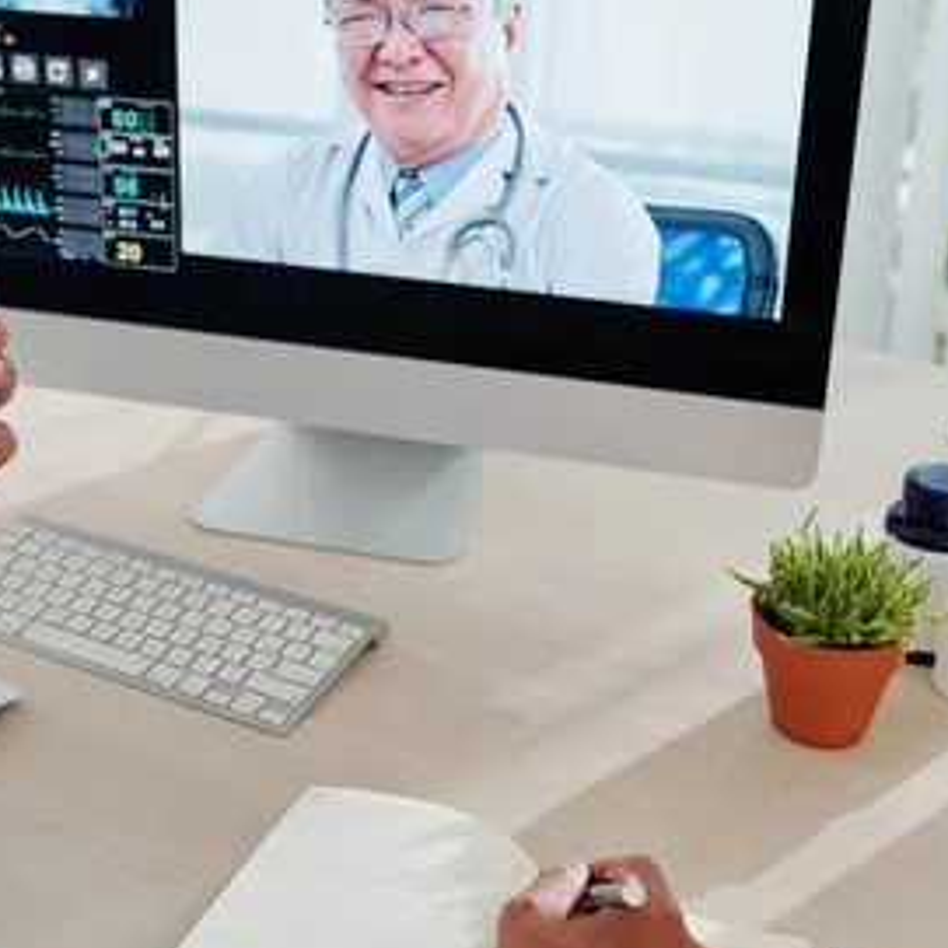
The camera sees the white desktop monitor at a depth of 1.72 m.
Taking depth into account, the white desktop monitor seen at 393,106 and the monitor stand seen at 348,494 are 0.27 m apart.
